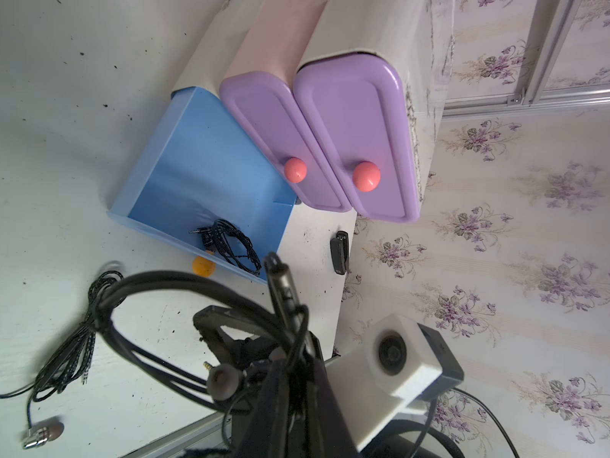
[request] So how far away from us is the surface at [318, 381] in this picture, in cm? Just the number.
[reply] 8.1
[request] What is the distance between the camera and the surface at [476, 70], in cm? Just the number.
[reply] 64.9
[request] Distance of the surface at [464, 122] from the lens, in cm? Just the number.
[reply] 76.7
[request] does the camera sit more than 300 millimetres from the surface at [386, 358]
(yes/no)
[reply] no
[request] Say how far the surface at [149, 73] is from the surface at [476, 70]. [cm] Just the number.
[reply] 74.7
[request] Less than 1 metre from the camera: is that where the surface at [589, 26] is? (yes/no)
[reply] yes
